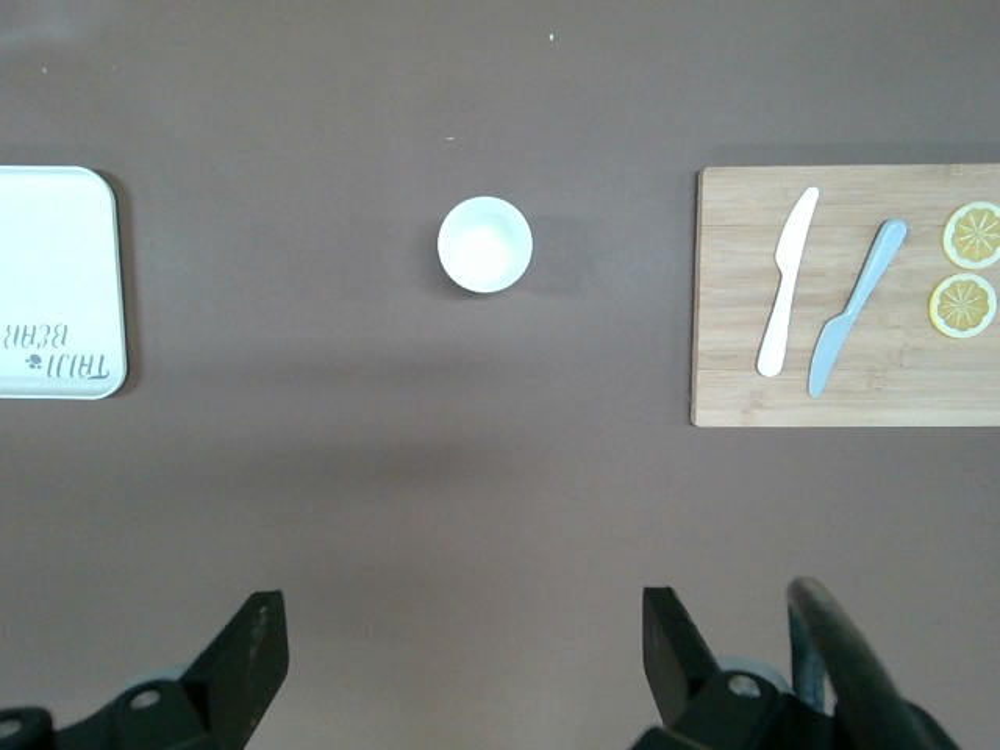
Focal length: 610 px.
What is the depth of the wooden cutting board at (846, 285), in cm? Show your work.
True span ≈ 23.6 cm
Endpoints: (846, 166), (846, 424)
Apparent span = 424 - 166 = 258 px
Distance from the camera = focal length · true span / apparent span = 610 · 23.6 / 258 = 55.8 cm
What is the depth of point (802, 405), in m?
0.57
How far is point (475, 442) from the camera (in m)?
0.59
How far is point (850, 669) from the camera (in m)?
0.10
